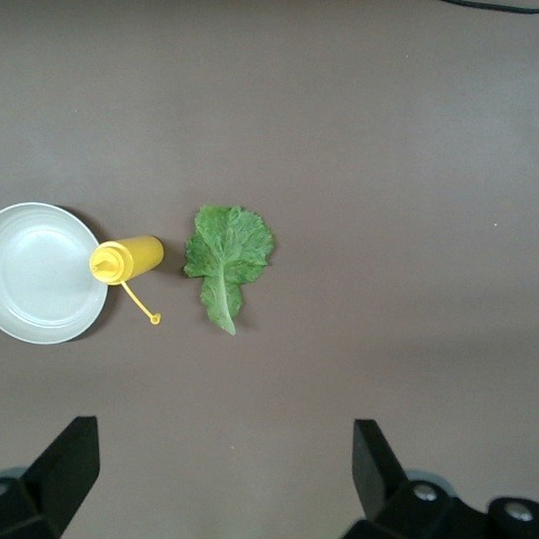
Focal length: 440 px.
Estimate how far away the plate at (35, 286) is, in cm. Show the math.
Physical size ≈ 19.8 cm
Edges: (21, 203), (51, 343)
Apparent size = √((51 − 21)² + (343 − 203)²) = 143 px
Distance from the camera = focal length × physical size / apparent size = 440 × 19.8 / 143 = 60.9 cm
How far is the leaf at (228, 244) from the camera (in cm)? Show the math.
Physical size ≈ 13.7 cm
Edges: (202, 302), (245, 210)
Apparent size = √((245 − 202)² + (302 − 210)²) = 102 px
Distance from the camera = focal length × physical size / apparent size = 440 × 13.7 / 102 = 59.1 cm
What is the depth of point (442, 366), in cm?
60.9
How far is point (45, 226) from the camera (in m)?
0.600
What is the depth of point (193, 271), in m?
0.591
